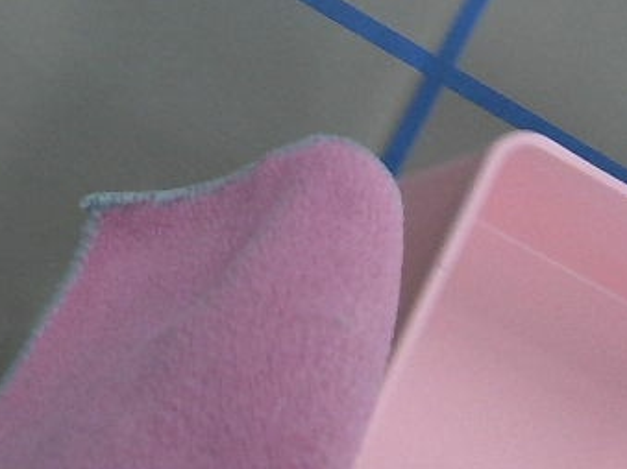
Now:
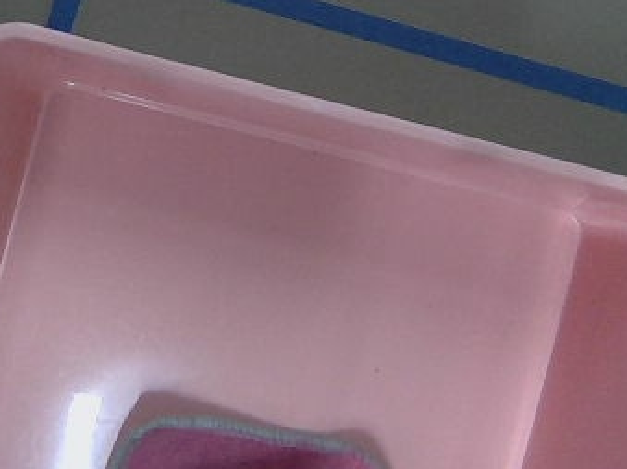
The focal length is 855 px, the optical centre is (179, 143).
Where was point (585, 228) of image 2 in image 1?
out of view
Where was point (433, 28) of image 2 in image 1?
out of view
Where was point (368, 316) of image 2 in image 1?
[622, 443]
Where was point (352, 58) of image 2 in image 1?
out of view
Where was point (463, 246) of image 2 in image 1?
out of view
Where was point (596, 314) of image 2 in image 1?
out of view
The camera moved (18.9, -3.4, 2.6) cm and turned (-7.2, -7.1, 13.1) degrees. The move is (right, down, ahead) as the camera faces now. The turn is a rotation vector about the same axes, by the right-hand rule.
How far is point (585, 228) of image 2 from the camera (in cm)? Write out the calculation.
Same point in image 1: out of view, so can't triangulate
Depth ~ 33.5 cm
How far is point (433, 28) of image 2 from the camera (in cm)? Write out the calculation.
Same point in image 1: out of view, so can't triangulate
Depth ~ 33.6 cm
